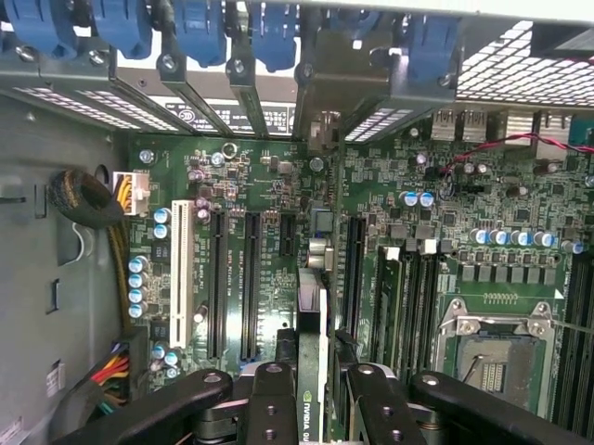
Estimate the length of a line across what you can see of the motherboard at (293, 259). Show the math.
Real span ~ 27.4 cm
Opposite edges: (132, 248), (574, 279)
Apparent span = sqrt((574 - 132)**2 + (279 - 248)**2) = 443 px
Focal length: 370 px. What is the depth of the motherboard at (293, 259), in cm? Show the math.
Distance from the camera = focal length * real span / apparent span = 370 * 27.4 / 443 = 22.9 cm
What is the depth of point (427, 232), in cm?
22.1
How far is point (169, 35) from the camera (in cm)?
10.2
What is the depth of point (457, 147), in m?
0.216
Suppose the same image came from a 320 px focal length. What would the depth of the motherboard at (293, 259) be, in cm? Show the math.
Distance from the camera = focal length * real span / apparent span = 320 * 27.4 / 443 = 19.8 cm
